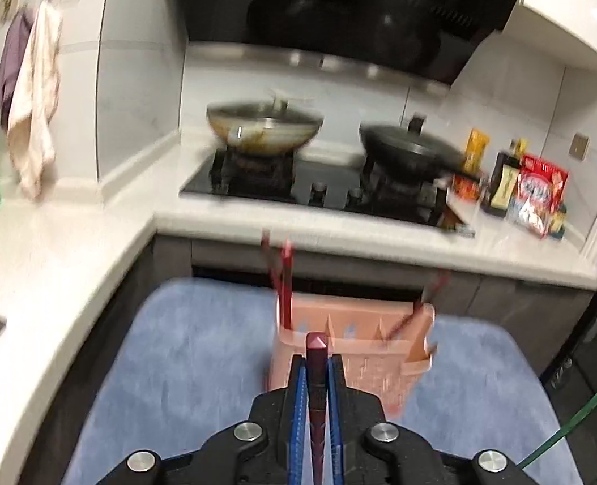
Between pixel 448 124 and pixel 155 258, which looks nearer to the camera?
pixel 155 258

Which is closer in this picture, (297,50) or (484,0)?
(484,0)

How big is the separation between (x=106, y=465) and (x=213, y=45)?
113.3 centimetres

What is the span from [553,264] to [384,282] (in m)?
0.530

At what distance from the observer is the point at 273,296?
1.979 ft

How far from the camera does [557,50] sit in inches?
33.69

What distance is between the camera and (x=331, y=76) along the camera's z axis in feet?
3.612

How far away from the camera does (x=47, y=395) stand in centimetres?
31.0

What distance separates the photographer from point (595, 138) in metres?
0.867

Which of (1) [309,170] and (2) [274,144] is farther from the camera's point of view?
(1) [309,170]

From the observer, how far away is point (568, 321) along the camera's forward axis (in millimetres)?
886

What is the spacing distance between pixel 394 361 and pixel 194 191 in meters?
0.631

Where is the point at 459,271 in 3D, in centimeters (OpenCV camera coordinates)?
(39.2, 6.5, 78.5)

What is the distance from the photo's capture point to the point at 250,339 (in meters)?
0.504

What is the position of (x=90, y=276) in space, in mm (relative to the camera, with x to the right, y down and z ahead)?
(-331, 47, 481)

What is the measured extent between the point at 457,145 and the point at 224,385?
1.201 meters

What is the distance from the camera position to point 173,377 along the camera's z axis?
1.364 feet
